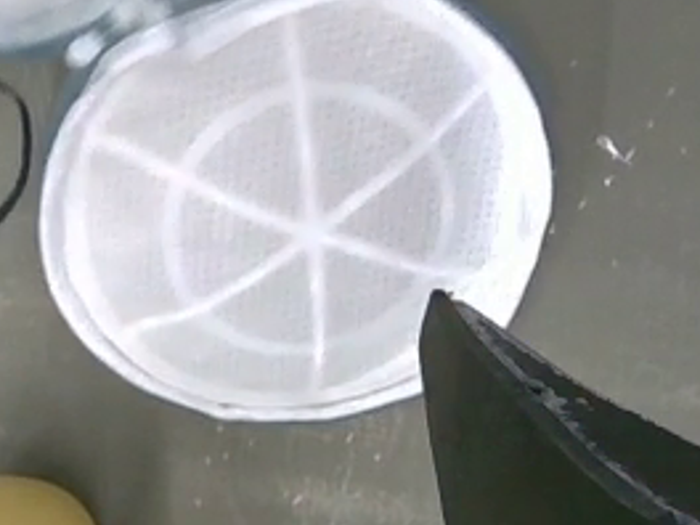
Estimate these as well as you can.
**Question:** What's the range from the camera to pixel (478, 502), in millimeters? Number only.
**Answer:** 122

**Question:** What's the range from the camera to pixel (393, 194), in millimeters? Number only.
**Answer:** 321

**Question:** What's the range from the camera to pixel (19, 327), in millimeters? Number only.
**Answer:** 399

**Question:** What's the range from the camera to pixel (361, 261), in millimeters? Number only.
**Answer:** 327

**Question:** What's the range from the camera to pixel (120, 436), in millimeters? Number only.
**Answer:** 393

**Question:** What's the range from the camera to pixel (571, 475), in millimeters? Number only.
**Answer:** 93

